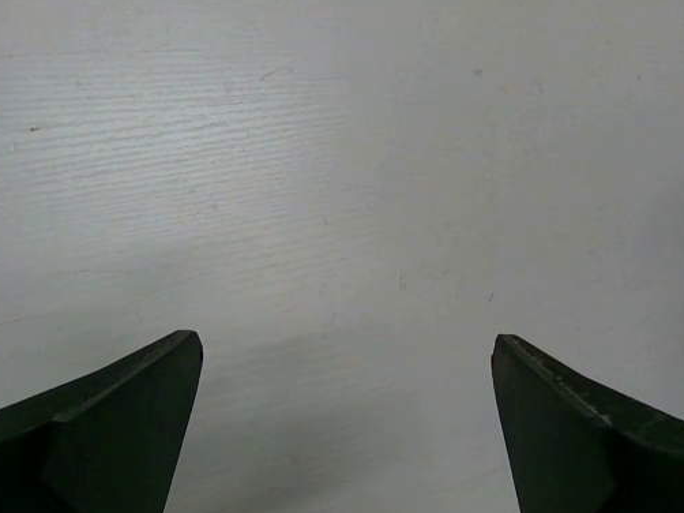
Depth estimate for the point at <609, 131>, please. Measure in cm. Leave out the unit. 31.3
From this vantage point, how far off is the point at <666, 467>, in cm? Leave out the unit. 6.1
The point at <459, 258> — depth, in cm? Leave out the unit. 27.6
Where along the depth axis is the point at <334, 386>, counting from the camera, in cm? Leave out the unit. 25.1
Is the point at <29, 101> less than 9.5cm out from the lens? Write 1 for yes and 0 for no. 0
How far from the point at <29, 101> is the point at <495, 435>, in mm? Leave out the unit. 265
